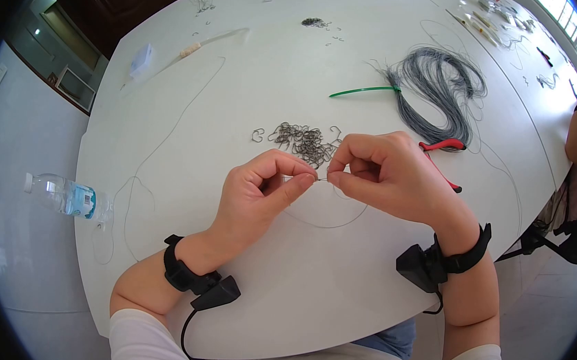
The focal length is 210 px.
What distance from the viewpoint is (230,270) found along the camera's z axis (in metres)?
0.25

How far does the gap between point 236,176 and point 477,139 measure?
1.203ft

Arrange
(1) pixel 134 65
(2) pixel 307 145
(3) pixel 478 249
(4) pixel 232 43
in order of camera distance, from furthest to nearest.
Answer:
(1) pixel 134 65 → (4) pixel 232 43 → (2) pixel 307 145 → (3) pixel 478 249

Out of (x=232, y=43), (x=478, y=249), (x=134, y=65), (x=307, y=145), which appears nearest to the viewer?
(x=478, y=249)

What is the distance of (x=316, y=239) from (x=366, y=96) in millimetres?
222

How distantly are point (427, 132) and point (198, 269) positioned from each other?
35.0cm

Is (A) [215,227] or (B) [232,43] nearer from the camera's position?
(A) [215,227]

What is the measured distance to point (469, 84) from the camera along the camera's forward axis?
0.26 metres

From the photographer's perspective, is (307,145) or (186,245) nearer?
(186,245)

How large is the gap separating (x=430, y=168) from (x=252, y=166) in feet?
0.53

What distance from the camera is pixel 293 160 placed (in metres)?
0.20

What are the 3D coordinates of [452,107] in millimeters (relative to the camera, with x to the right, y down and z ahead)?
(273, -119, 257)

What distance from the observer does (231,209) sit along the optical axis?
0.19 m

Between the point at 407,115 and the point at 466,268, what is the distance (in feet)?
0.74

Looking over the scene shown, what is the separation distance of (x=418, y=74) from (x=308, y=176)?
0.28m

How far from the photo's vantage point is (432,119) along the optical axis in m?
0.34

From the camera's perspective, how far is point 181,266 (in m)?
0.20

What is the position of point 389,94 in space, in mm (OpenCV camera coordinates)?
(157, -133, 281)

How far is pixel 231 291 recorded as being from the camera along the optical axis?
224 mm

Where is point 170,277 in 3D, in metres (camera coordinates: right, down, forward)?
(-0.135, 0.112, 0.195)

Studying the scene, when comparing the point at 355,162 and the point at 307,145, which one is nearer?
the point at 355,162

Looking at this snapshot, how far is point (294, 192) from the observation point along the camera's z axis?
200mm

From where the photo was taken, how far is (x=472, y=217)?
0.14 meters
